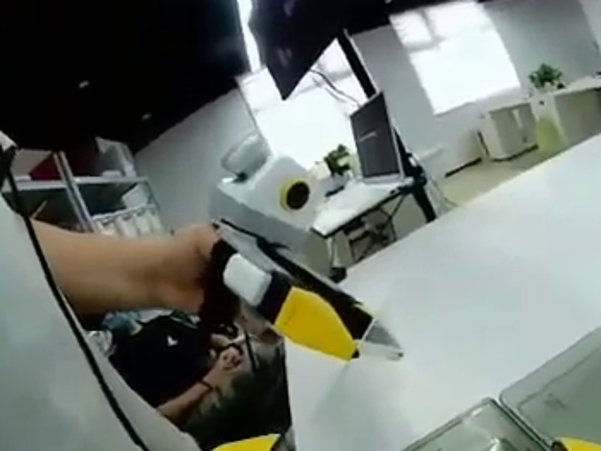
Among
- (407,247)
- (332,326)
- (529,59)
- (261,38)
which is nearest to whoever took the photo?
(332,326)

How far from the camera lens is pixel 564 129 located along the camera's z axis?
2881mm

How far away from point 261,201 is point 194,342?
114.1 centimetres

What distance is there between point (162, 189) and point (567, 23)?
242.78 inches

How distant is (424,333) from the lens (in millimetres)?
426

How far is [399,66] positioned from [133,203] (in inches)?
135.50

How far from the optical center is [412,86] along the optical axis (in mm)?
4243

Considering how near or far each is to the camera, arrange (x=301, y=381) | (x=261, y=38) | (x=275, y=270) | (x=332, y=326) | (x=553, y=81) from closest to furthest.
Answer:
1. (x=332, y=326)
2. (x=275, y=270)
3. (x=301, y=381)
4. (x=261, y=38)
5. (x=553, y=81)

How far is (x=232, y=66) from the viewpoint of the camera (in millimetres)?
4092

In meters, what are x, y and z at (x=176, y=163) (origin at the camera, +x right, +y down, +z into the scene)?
(-1.582, -0.790, 4.309)

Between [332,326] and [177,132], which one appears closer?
[332,326]

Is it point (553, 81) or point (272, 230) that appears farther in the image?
point (553, 81)

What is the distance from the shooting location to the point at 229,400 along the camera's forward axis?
3.100 feet

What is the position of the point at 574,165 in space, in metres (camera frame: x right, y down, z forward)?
(0.653, -0.178, 0.700)

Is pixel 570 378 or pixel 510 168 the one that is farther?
pixel 510 168

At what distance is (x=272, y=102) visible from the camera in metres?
4.213

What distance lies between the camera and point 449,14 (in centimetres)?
404.6

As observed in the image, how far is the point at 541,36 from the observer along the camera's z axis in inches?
154.77

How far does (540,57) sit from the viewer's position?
13.147 ft

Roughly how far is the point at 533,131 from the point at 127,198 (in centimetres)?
462.0

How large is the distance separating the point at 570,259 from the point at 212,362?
1124mm

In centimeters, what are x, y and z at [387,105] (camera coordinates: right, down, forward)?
(20.1, -30.7, 86.3)

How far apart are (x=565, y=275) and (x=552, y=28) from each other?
5.676 m
